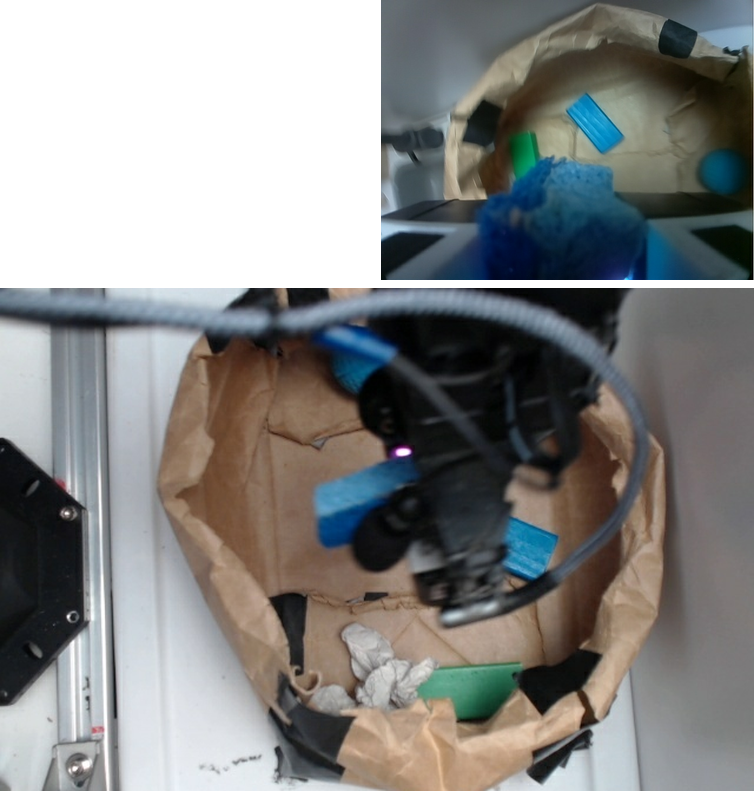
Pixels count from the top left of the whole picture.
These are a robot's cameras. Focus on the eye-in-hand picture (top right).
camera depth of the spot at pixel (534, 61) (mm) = 185
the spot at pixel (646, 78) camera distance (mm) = 202
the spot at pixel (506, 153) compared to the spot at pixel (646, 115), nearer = spot at pixel (646, 115)
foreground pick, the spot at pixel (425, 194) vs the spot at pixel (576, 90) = spot at pixel (576, 90)
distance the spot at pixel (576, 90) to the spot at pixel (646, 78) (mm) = 77
